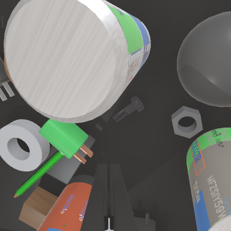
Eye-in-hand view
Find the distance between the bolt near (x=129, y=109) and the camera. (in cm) 20.9
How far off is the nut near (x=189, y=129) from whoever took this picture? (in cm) 20.7
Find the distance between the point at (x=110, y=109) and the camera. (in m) 0.226
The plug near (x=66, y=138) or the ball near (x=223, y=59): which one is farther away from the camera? plug
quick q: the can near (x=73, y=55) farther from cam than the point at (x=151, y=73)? Nope
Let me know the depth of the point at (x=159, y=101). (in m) 0.211
